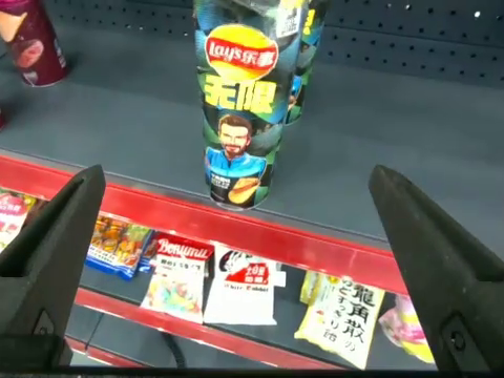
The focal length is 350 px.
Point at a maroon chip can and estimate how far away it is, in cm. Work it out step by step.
Pixel: (19, 16)
Opposite edges: (8, 47), (53, 26)
Apparent span = √((53 − 8)² + (47 − 26)²) = 50 px
Real span ≈ 6.0 cm
Depth = focal length × real span ÷ apparent span = 350 × 6.0 ÷ 50 = 42.0 cm
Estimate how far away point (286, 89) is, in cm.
23.1
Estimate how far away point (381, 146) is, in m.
0.40
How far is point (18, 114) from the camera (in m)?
0.44
